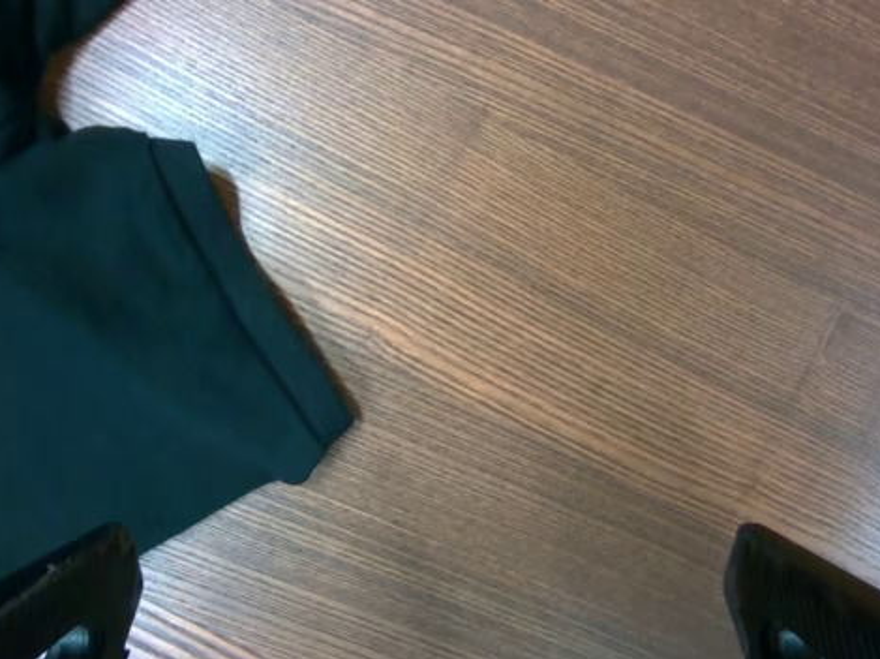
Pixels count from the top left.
The range from the camera to the dark garment at (27, 338) is 8.2 in.
Taken left-right from the claw, the dark garment at (27, 338) is located 5.5 in left.
